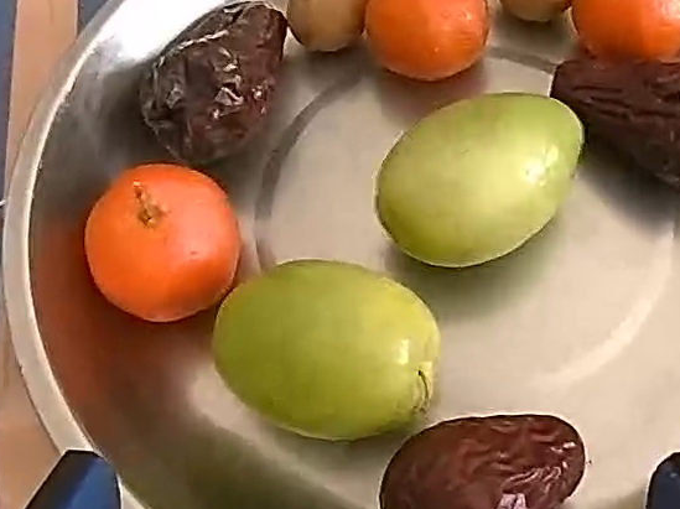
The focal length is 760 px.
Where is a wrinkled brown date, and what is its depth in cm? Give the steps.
Position in the image: (475, 492)
Edge pixels: (380, 499), (565, 499)
Size in pixels = 565 - 380 = 185 px
Actual size: about 3.7 cm
Depth = focal length * actual size / size in pixels = 760 * 3.7 / 185 = 15.2 cm
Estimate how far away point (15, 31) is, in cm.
24.6
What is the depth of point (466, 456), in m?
0.142
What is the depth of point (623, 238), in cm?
19.5
